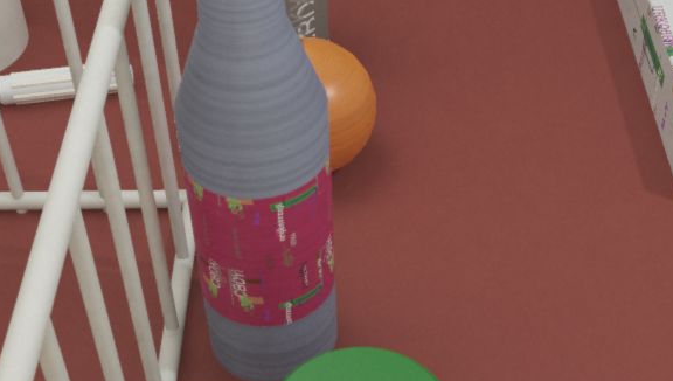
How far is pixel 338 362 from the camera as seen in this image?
392 millimetres

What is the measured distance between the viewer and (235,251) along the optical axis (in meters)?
0.452

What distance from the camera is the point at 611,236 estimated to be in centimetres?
57.2

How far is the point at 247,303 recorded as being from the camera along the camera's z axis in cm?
47.2

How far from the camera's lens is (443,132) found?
63.8 cm

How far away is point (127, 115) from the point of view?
43.3 cm

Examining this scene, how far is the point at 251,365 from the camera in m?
0.500
